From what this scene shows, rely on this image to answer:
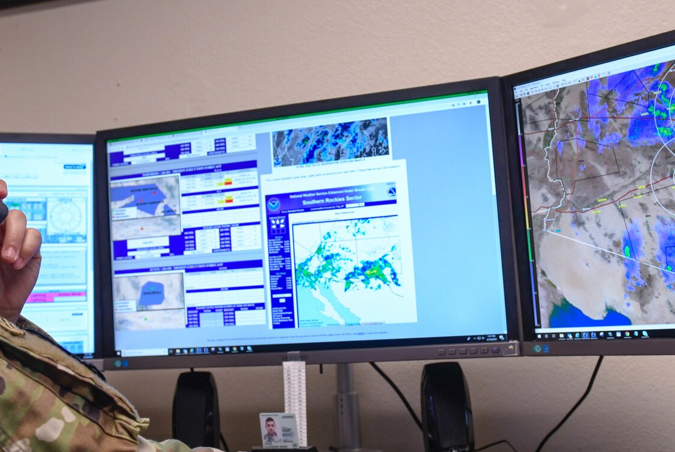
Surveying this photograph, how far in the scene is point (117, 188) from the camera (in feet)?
4.44

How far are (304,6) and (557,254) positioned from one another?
76cm

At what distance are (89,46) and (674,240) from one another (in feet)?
4.17

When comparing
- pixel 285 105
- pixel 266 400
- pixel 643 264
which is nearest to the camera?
pixel 643 264

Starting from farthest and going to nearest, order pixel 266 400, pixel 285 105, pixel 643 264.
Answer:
pixel 266 400 > pixel 285 105 > pixel 643 264

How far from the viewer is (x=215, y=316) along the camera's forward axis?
4.19ft

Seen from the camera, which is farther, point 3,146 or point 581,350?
point 3,146

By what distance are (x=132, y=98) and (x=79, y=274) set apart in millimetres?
478

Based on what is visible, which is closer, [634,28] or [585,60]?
[585,60]

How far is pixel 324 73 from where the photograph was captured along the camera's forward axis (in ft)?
5.06

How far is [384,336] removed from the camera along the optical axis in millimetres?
1187

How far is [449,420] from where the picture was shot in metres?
1.19

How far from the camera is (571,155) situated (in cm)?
107

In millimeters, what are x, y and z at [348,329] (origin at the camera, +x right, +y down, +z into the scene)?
(16, 156, 1204)

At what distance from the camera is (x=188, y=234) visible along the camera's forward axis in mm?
1301

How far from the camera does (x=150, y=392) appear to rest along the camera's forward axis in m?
1.58

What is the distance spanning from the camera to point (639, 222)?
1.00m

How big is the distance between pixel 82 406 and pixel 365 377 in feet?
2.98

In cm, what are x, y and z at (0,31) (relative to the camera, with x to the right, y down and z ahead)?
(-74, -43, 181)

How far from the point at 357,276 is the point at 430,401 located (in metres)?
0.22

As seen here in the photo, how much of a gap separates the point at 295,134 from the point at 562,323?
1.61ft

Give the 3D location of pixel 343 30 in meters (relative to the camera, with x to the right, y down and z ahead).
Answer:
(0.01, -0.37, 1.54)

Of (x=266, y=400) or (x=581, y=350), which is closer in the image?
(x=581, y=350)
